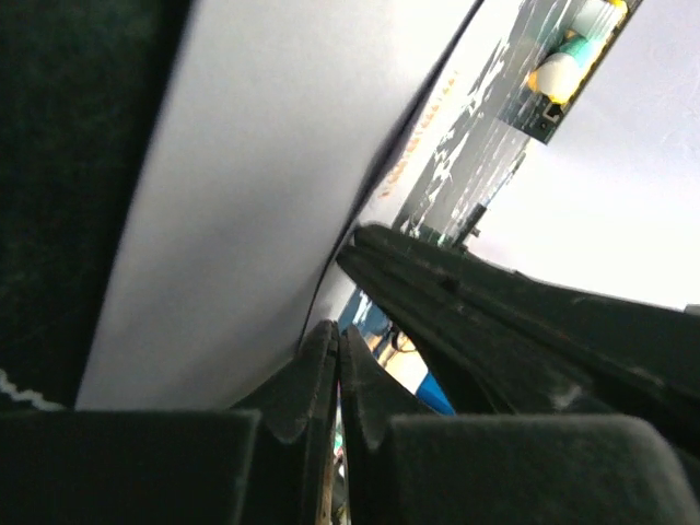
Seen from the camera, of pixel (133, 371) and pixel (72, 211) the further one is pixel (133, 371).
The range offset of pixel (643, 106) beyond pixel (681, 377) is 52.5 cm.
Along the camera's viewing axis, pixel (354, 317) is 18.3 cm out.
The Euclidean distance from pixel (643, 106) to pixel (72, 211) measures 71.2 cm.
The direct distance between pixel (133, 371) and pixel (681, 377) works out to 8.1 cm.
Pixel (238, 299) sits 7.6 cm from the camera.
The picture puts pixel (342, 112) at a depth of 6.9 cm.
